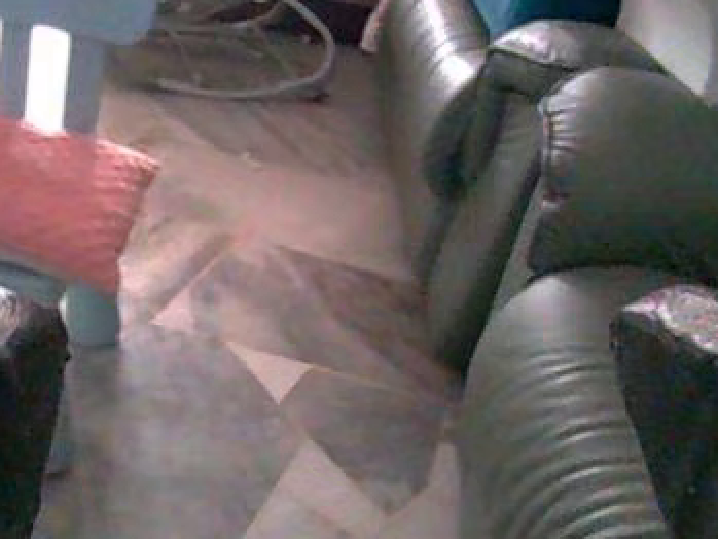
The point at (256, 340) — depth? about 128.8 centimeters
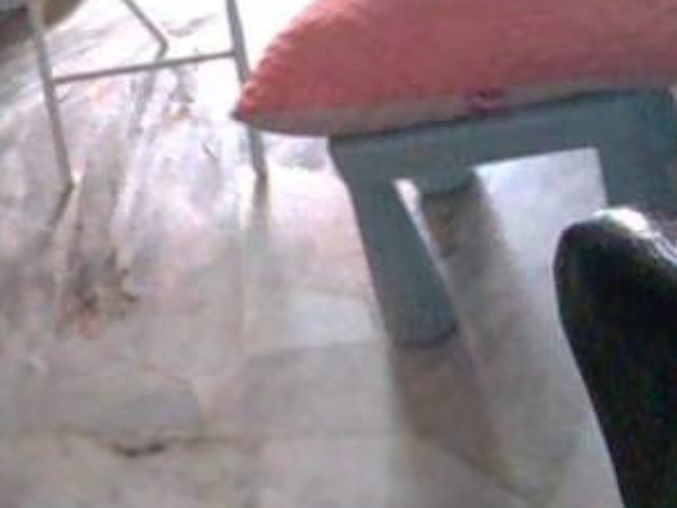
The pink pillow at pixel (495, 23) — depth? about 83.9 centimeters
